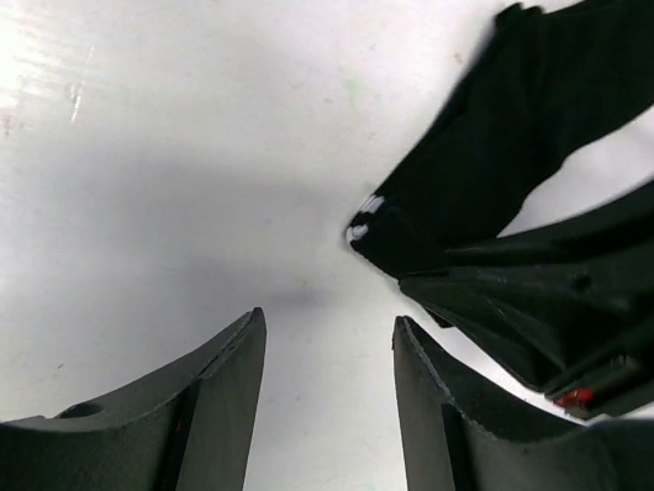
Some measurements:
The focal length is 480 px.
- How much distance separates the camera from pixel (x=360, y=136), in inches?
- 8.4 inches.
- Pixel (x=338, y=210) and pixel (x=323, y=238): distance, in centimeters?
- 1.4 centimeters.
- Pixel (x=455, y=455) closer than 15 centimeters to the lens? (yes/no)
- Yes.
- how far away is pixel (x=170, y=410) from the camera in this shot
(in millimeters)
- 76 millimeters.
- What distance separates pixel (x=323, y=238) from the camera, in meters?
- 0.214 meters.
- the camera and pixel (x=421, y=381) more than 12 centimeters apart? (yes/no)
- No.
